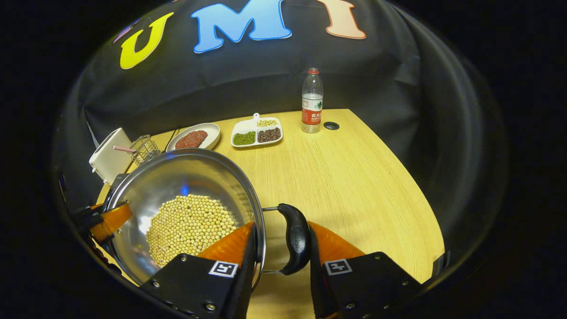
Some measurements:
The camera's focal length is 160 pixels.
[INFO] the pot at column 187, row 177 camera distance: 20.3 centimetres
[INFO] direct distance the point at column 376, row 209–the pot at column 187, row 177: 35.6 centimetres
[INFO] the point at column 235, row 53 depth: 37.6 centimetres
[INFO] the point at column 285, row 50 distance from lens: 39.0 centimetres
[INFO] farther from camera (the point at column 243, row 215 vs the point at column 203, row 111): The point at column 203, row 111
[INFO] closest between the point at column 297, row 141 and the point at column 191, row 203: The point at column 191, row 203
